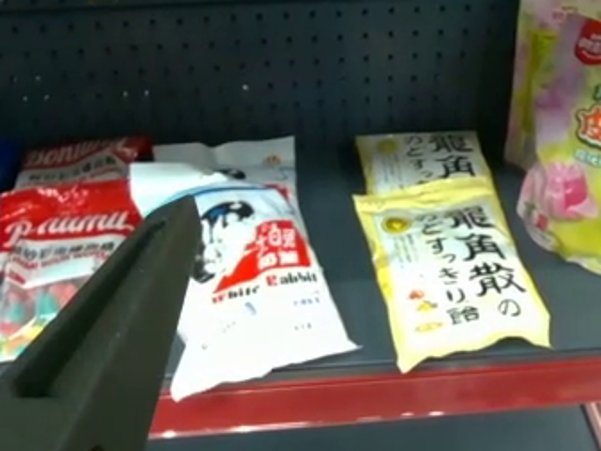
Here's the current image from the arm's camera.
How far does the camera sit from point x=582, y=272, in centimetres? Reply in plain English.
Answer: Measured from the camera, point x=582, y=272 is 45.8 centimetres away.
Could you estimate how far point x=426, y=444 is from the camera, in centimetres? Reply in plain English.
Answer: The distance from the camera to point x=426, y=444 is 70.7 centimetres.
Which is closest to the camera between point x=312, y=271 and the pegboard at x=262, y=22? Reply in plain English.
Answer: Of point x=312, y=271 and the pegboard at x=262, y=22, the shallower in depth is point x=312, y=271.
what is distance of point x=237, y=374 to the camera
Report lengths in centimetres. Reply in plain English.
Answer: The picture puts point x=237, y=374 at a depth of 39.0 centimetres.
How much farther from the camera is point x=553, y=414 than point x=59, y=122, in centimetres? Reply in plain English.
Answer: Measured from the camera, point x=553, y=414 sits behind point x=59, y=122 by 13.4 centimetres.
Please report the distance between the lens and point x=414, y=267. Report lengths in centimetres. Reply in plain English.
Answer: The depth at point x=414, y=267 is 44.6 centimetres.
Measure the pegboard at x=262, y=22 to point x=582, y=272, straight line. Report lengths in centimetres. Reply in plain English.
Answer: Straight-line distance, the pegboard at x=262, y=22 to point x=582, y=272: 34.3 centimetres.
